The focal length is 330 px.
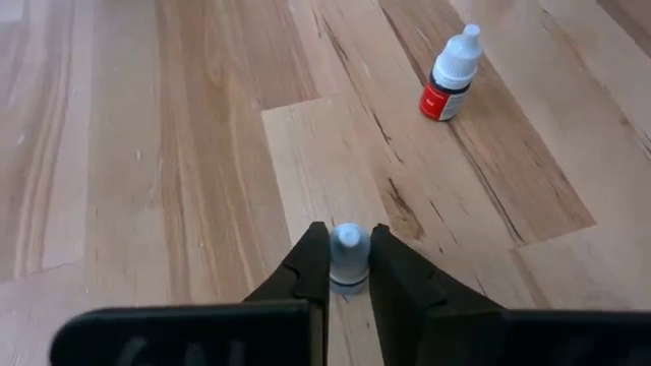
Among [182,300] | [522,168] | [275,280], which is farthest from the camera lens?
[522,168]

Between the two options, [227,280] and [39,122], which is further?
[39,122]

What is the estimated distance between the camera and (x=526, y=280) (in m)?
0.134

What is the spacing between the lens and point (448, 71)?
14.0 cm

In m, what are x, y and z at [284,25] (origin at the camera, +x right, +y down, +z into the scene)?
(-0.026, -0.096, 0.196)

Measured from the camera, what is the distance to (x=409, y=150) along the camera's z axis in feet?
0.523

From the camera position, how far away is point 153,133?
16.5 cm

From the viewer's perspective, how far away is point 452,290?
0.064 m

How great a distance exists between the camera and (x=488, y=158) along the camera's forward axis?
0.516ft

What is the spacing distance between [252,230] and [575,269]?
13.7 cm

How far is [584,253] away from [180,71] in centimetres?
21.7

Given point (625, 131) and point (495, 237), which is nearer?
point (495, 237)

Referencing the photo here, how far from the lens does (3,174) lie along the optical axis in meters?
0.156

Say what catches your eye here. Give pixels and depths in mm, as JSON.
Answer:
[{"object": "small pale white-capped bottle", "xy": [348, 257], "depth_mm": 95}]

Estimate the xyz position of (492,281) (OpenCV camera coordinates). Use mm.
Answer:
(67, 39, 134)

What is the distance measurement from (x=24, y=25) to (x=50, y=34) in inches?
0.72

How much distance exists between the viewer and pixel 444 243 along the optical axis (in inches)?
5.53

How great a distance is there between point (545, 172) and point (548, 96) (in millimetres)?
47
